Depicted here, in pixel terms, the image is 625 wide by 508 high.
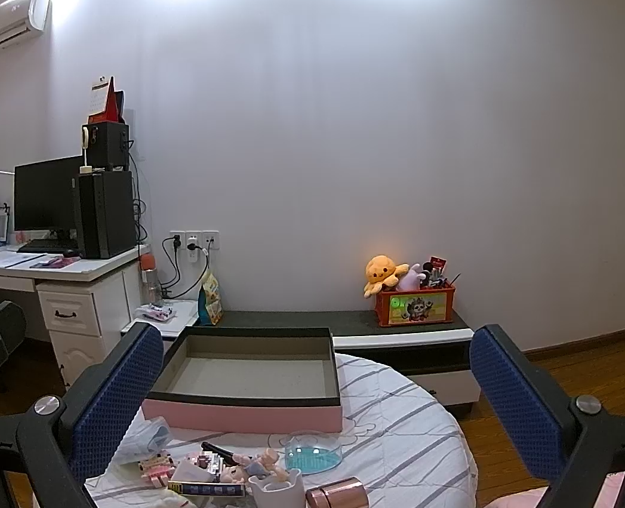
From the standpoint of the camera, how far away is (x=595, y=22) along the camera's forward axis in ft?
4.54

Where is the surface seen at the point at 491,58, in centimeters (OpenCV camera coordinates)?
(89.1, -94.9, 147.6)

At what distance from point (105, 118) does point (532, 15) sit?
2202mm

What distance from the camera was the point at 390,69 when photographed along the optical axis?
1.50 m

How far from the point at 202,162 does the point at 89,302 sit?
80.2 cm

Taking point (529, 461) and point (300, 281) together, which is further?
point (300, 281)

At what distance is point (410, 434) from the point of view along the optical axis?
0.43 m

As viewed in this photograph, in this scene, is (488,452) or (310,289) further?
(310,289)

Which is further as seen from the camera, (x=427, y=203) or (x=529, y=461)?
(x=427, y=203)

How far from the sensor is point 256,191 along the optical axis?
63.57 inches

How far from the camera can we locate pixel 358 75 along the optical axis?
1512mm

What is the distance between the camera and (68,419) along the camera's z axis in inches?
2.58

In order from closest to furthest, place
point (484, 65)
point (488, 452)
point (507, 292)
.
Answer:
point (488, 452) → point (484, 65) → point (507, 292)

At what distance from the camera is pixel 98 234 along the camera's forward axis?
4.399ft

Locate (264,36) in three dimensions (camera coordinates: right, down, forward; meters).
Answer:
(-0.227, -1.000, 1.483)

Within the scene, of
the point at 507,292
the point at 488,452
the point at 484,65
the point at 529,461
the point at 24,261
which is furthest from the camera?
the point at 507,292

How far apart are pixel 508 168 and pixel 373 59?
2.728 feet

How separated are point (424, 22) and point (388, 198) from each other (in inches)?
34.99

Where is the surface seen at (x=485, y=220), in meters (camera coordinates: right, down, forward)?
(0.825, -0.148, 1.624)

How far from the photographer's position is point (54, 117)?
5.130 feet

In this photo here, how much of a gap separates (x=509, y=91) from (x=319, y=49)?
0.96 m

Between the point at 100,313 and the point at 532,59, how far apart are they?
91.15 inches

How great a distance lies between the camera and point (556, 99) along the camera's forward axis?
1498 millimetres
